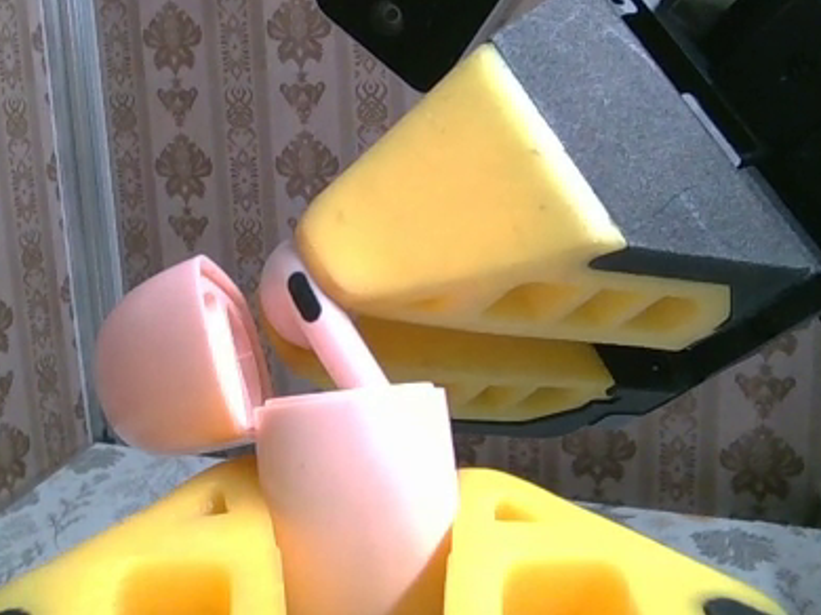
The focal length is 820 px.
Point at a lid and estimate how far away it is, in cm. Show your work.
Pixel: (171, 365)
Opposite edges: (152, 278), (203, 454)
Apparent span = sqrt((203 - 152)^2 + (454 - 278)^2) = 183 px
Real span ≈ 1.9 cm
Distance = focal length * real span / apparent span = 820 * 1.9 / 183 = 8.5 cm
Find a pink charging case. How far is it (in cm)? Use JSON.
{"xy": [354, 517], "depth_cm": 7.4}
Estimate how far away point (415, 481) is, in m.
0.075
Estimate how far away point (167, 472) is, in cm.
80.2
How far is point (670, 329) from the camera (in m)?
0.121
